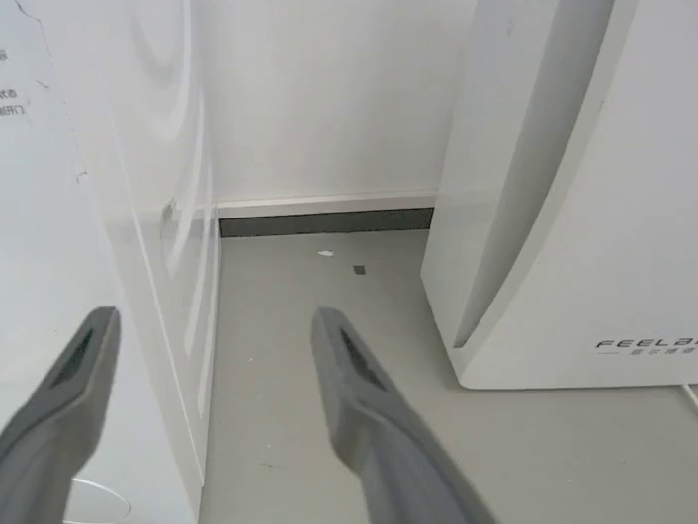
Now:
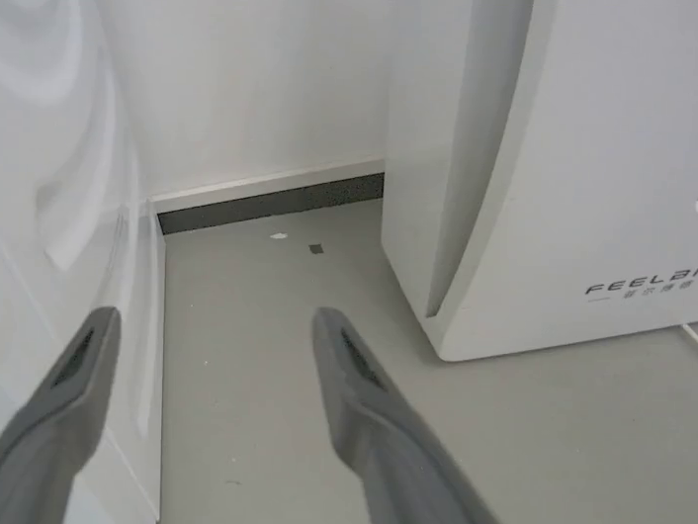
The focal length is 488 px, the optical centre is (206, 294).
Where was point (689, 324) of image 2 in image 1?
[689, 385]
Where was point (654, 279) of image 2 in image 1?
[659, 342]
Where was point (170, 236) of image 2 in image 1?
[226, 240]
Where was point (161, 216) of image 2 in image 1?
[222, 221]
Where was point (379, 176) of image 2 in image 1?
[428, 210]
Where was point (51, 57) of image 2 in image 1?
[173, 97]
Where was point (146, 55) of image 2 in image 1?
[233, 81]
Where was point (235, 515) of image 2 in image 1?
[267, 492]
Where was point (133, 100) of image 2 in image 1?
[215, 118]
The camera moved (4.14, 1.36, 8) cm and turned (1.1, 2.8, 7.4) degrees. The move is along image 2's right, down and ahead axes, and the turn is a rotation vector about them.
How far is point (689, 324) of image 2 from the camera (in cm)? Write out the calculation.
Same point in image 1: (689, 385)
Lens distortion: too large to triangulate
Depth ~ 49.1 cm
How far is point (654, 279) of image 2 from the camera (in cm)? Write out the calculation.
Same point in image 1: (659, 342)
Lens distortion: too large to triangulate
Depth ~ 42.2 cm
